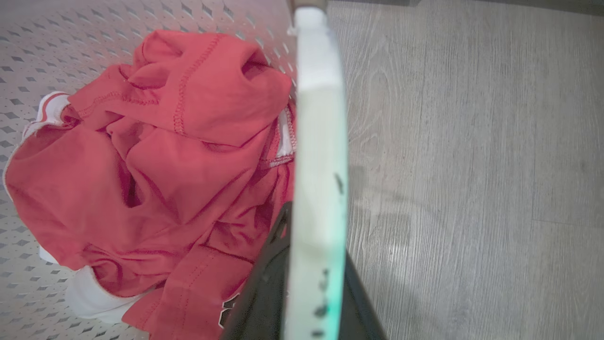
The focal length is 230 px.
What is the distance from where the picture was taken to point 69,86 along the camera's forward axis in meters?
0.189

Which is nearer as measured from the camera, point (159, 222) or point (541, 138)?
point (159, 222)

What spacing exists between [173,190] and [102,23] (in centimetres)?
11.5

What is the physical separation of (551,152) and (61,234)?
2.017ft

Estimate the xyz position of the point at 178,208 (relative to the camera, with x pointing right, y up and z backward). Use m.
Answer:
(-0.085, -0.028, -0.162)

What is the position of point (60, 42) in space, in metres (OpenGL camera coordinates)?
(-0.167, 0.089, -0.153)

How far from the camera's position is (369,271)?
1.123 feet

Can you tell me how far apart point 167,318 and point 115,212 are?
83 millimetres

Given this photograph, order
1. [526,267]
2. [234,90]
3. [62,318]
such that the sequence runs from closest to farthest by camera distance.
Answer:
1. [234,90]
2. [62,318]
3. [526,267]

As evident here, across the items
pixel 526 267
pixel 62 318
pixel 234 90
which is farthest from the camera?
pixel 526 267

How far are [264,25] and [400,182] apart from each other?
310 millimetres

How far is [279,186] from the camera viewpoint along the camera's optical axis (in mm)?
172

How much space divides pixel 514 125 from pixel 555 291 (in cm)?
25.5

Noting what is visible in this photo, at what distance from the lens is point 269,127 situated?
0.479 feet

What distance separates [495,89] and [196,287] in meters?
0.488

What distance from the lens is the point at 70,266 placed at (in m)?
0.184

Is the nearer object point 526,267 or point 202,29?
point 202,29

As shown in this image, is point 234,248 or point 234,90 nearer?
point 234,90

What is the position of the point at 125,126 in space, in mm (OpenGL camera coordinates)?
(-116, 28, -152)

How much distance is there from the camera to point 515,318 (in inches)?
12.41

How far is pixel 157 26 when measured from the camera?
0.138 m

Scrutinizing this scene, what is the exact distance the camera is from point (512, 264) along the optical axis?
1.074 ft

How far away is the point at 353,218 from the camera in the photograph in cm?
35.1
